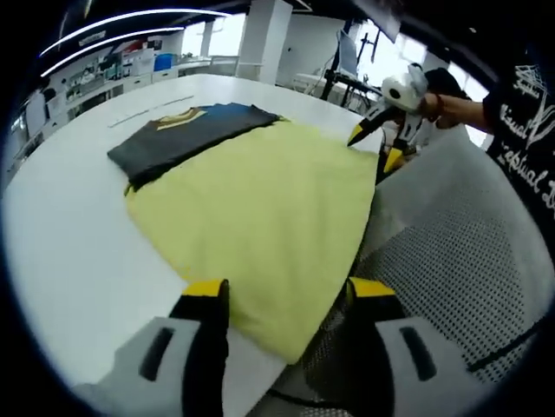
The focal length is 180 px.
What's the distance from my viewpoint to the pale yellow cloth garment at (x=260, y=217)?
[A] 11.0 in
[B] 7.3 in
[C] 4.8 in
[B] 7.3 in
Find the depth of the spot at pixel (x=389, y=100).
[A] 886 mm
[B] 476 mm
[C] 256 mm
[C] 256 mm
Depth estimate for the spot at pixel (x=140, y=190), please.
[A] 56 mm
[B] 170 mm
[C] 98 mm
[B] 170 mm
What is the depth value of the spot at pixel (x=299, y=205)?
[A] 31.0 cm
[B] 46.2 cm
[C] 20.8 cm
[C] 20.8 cm
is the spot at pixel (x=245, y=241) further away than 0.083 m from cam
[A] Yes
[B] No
[A] Yes
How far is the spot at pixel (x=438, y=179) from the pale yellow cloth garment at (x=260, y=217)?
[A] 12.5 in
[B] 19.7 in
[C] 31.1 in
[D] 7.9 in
[D] 7.9 in
